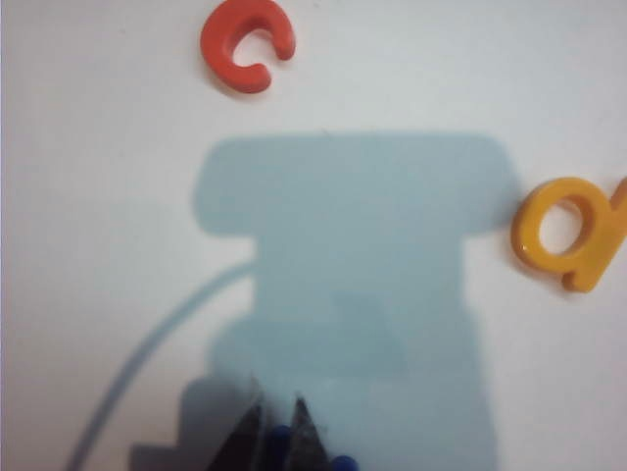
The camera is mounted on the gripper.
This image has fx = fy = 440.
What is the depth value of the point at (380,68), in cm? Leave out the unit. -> 11.4
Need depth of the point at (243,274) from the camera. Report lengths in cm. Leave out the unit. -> 11.4
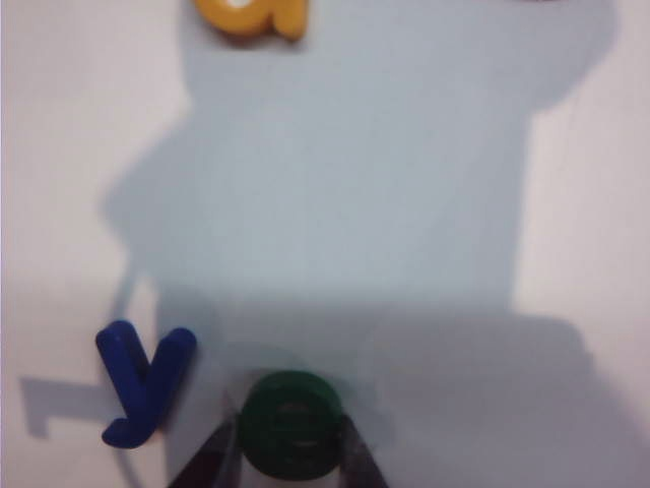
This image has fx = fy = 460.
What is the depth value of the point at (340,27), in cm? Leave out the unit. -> 8.9
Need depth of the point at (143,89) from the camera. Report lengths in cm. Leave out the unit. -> 9.8
